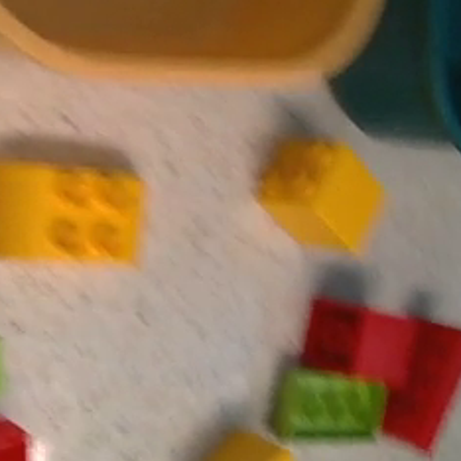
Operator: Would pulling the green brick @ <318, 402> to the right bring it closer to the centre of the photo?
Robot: no
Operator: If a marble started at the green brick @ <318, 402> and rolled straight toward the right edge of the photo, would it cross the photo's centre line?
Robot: no
